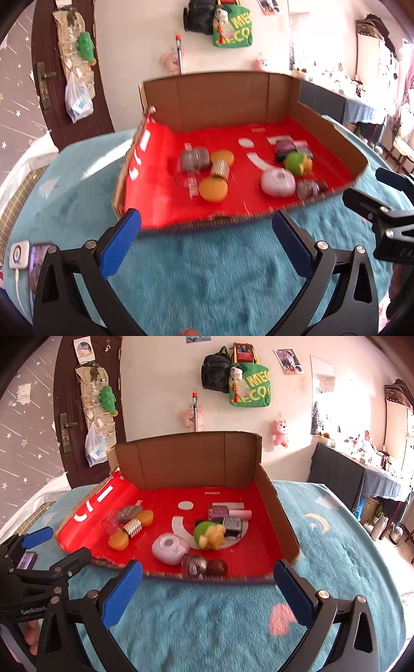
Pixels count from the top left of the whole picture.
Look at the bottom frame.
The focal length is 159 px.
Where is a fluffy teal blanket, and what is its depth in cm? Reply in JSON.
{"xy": [207, 620], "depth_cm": 14.9}
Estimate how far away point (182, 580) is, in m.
0.169
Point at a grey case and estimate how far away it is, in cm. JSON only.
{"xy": [129, 512], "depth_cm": 28.9}
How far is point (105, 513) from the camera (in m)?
0.289
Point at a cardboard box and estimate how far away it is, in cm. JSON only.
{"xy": [189, 460], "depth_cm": 35.0}
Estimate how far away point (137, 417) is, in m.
1.141
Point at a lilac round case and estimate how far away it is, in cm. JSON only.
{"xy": [170, 547], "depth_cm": 20.6}
